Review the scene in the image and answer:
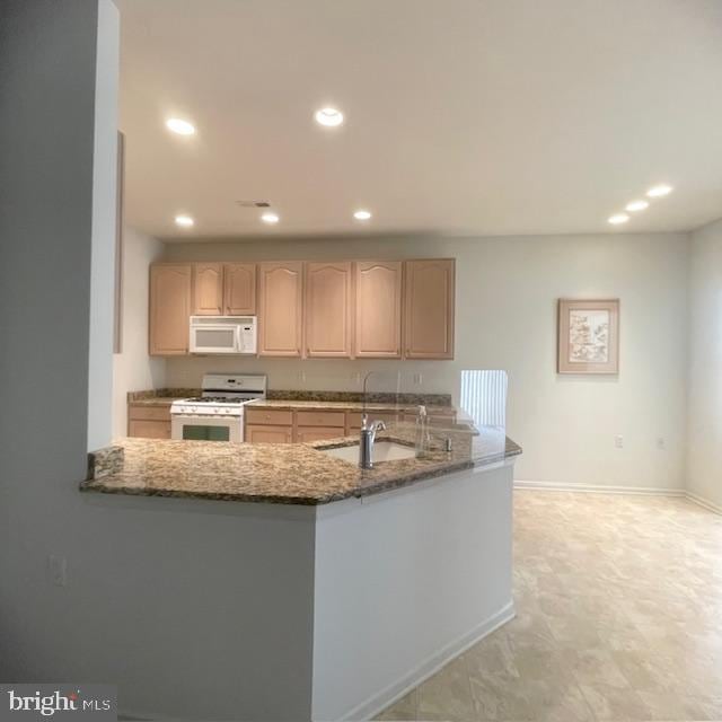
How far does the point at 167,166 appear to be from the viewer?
3188 millimetres

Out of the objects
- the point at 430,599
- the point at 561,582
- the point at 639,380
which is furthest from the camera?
the point at 639,380

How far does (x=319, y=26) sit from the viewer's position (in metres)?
1.81

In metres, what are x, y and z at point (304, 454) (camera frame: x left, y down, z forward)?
(0.26, 0.43, 2.16)

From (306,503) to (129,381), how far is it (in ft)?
13.1

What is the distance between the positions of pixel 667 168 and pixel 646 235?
1841mm

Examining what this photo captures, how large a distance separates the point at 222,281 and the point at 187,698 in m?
4.00

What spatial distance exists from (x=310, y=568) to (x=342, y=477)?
33 centimetres

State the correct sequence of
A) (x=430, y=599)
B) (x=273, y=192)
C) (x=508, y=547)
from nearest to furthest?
(x=430, y=599), (x=508, y=547), (x=273, y=192)

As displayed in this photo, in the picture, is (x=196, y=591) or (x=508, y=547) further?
(x=508, y=547)

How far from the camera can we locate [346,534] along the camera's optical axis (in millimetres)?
1633

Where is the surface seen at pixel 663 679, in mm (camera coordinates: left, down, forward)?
(-1296, 1364, 2016)

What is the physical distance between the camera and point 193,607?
5.27 ft

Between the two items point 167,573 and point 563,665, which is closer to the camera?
point 167,573

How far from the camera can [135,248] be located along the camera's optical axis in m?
4.89

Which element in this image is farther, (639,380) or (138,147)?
(639,380)

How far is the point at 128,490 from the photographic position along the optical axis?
62.8 inches

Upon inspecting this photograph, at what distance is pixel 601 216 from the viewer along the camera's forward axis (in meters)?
4.24

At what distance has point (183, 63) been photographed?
2.04 metres

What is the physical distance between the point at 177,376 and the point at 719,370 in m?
5.50

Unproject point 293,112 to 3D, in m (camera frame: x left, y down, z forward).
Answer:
(0.35, -1.29, 2.44)

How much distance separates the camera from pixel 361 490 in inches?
63.1

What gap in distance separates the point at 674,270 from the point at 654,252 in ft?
0.86
